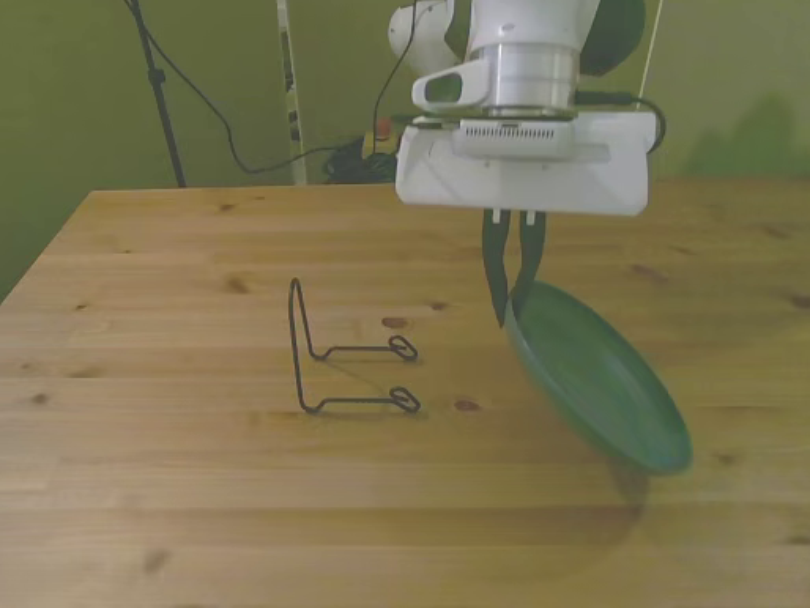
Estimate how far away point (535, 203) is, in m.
0.485
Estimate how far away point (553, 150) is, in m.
0.479
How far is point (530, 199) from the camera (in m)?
0.485
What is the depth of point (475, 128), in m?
0.491
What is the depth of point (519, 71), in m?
0.456
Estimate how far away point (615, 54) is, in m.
0.547
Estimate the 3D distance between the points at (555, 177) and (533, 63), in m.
0.089
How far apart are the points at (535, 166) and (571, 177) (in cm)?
2.9
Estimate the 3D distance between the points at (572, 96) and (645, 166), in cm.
7.5
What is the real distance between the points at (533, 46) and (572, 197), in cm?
11.9
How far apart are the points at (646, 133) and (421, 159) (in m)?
0.175
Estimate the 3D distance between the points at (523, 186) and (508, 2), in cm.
14.0
